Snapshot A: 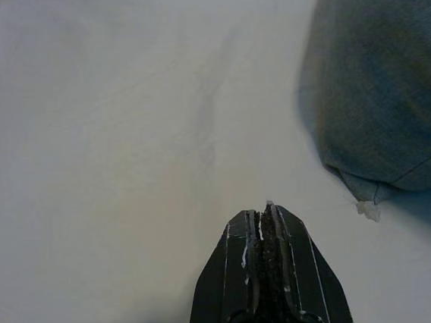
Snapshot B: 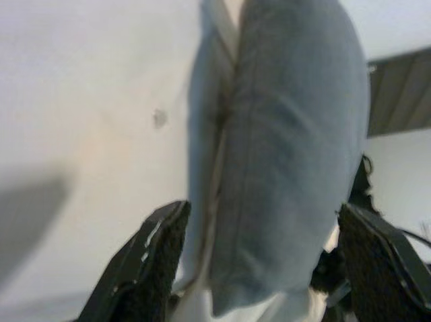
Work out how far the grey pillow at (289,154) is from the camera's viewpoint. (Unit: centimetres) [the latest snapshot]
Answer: In camera coordinates, the grey pillow at (289,154) has a depth of 22.9 centimeters.
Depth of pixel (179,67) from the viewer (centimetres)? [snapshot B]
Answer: Relative to the camera, pixel (179,67) sits at a depth of 22.6 centimeters.
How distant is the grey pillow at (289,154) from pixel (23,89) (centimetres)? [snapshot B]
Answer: Straight-line distance, pixel (23,89) to the grey pillow at (289,154): 18.4 centimeters.
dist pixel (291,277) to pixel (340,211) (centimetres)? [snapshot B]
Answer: Straight-line distance, pixel (291,277) to pixel (340,211): 13.7 centimeters.
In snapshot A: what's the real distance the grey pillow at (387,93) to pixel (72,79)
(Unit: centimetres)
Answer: A string stretched from the grey pillow at (387,93) to pixel (72,79) would measure 31.9 centimeters.
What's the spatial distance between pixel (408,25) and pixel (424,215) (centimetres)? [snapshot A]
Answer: The segment joining pixel (408,25) and pixel (424,215) has a length of 11.8 centimeters.
